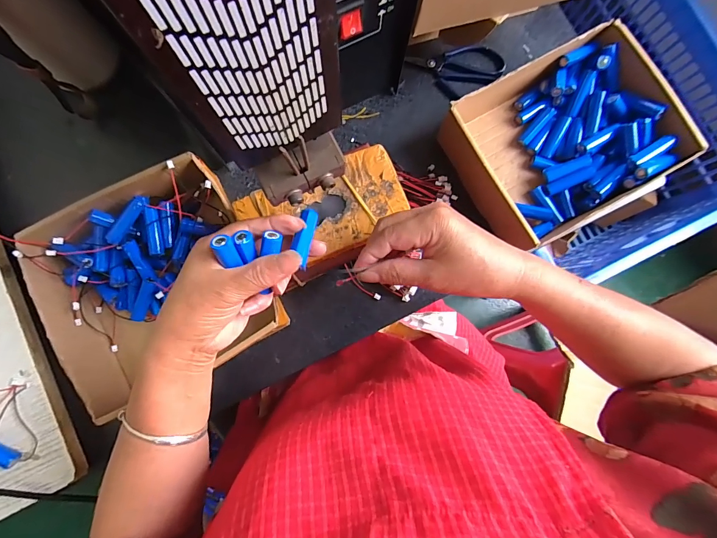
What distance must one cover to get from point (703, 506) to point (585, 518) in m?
0.058

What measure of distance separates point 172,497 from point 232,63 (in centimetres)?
31.3

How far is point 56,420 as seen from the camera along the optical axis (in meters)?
0.355

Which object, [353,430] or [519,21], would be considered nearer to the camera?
[353,430]

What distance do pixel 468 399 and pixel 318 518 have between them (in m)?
0.121

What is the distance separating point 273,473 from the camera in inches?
9.12

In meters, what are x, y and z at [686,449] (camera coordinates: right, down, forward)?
(0.213, 0.117, 0.235)

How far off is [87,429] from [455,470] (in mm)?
381

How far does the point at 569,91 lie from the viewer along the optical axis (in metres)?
0.414

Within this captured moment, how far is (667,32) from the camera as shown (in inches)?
39.00

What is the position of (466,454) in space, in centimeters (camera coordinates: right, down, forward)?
(6.4, 10.9, 21.2)

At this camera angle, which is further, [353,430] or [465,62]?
[465,62]

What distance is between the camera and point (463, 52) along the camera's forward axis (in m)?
0.454

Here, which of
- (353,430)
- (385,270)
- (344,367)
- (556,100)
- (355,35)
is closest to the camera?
(353,430)

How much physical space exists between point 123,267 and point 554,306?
16.35 inches

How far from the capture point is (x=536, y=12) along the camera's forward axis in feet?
1.549

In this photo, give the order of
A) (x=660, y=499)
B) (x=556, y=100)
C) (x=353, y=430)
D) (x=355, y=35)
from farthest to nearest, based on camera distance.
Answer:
1. (x=556, y=100)
2. (x=355, y=35)
3. (x=353, y=430)
4. (x=660, y=499)

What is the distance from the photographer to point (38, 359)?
366 mm

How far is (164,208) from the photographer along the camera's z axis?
37.6cm

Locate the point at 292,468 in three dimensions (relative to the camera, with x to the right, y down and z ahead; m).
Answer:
(-0.043, 0.129, 0.232)

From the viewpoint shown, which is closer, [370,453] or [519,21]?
[370,453]

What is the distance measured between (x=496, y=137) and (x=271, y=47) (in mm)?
380

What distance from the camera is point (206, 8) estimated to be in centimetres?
10.4
